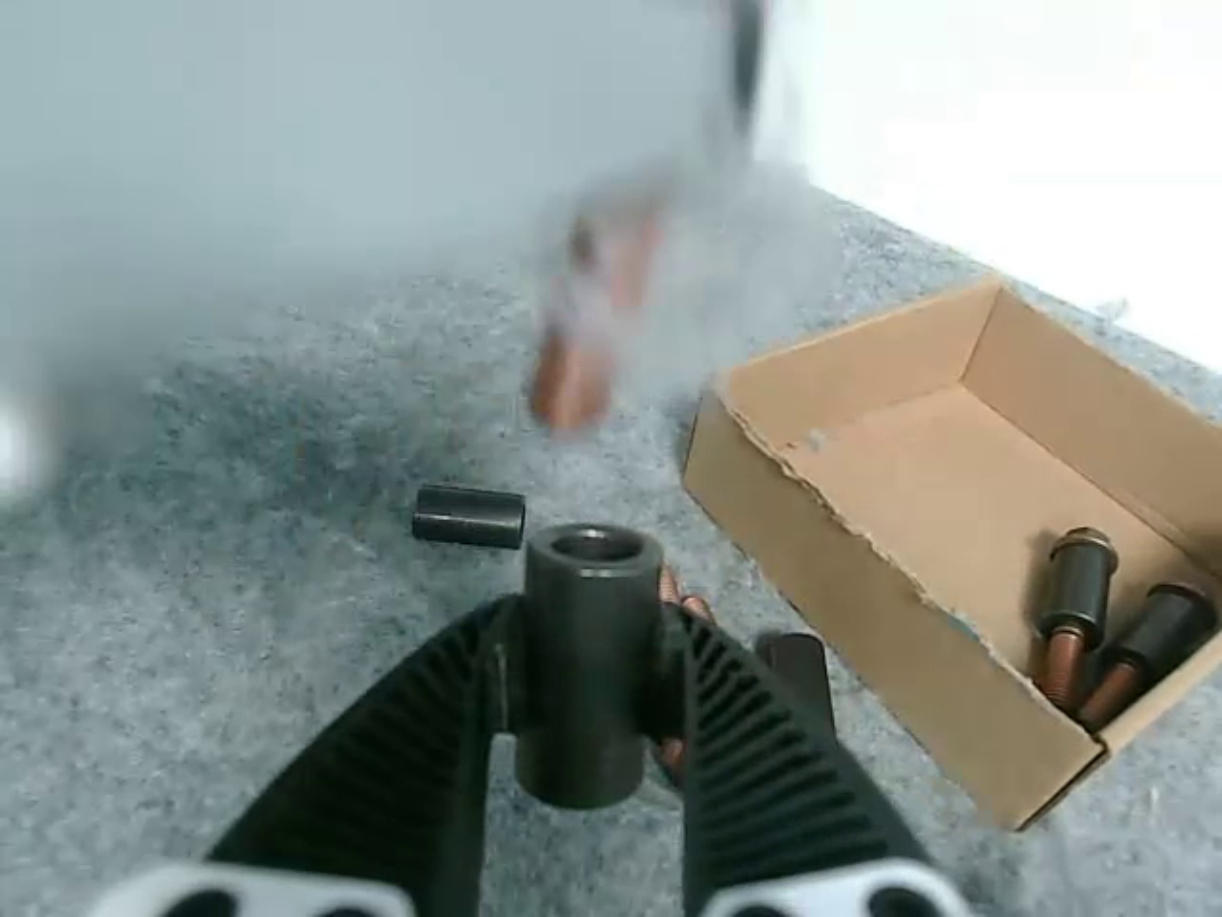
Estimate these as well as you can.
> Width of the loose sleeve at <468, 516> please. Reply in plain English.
About 2.0 centimeters across.
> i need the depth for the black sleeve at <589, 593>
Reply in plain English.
Close to 11.3 centimeters.
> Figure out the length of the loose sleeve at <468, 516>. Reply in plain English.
close to 3.6 centimeters
